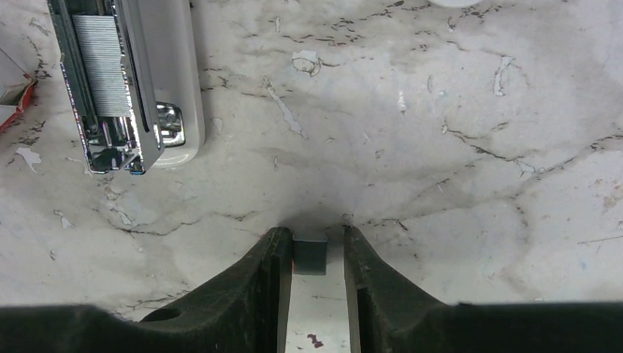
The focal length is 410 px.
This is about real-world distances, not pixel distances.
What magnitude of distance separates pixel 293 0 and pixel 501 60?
63 millimetres

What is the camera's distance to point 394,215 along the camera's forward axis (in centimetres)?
14.6

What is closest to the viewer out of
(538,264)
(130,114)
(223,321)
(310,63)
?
(223,321)

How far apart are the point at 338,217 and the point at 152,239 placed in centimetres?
7.2

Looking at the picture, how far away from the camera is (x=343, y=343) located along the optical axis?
180 mm

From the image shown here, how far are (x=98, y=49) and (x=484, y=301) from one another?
0.526 feet

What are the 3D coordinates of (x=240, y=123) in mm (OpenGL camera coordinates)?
(-23, 17, -133)

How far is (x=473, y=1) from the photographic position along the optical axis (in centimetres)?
10.4

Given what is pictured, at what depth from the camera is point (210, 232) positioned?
0.506 feet

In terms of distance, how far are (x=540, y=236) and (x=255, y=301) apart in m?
0.115

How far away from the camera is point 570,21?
0.112 meters

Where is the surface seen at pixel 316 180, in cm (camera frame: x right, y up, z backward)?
(0.2, -0.1, -14.1)

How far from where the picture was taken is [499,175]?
0.445 feet

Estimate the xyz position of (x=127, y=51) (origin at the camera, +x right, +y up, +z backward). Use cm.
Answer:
(-4.3, 2.9, -9.7)

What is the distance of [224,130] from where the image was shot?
0.440 ft

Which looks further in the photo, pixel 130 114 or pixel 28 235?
pixel 28 235

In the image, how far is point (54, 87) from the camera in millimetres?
131

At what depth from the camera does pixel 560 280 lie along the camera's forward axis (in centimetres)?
15.6

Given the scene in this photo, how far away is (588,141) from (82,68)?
0.150 metres

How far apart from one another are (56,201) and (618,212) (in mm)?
204

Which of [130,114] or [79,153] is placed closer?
[130,114]

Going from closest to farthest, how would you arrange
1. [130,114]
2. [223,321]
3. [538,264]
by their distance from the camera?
1. [223,321]
2. [130,114]
3. [538,264]

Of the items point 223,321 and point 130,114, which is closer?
point 223,321
